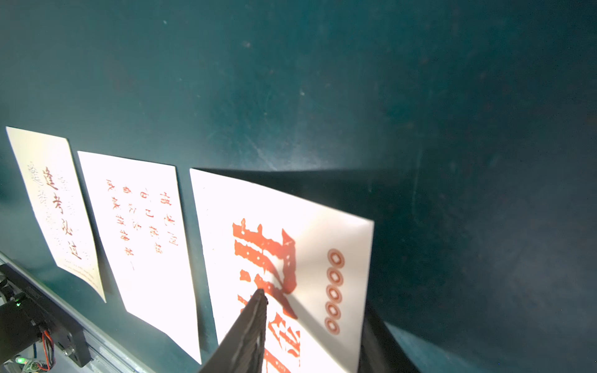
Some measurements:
Please report the left/right offset of the card @ x=284, y=245 from the gripper. I need it in m. -> left by 0.008 m
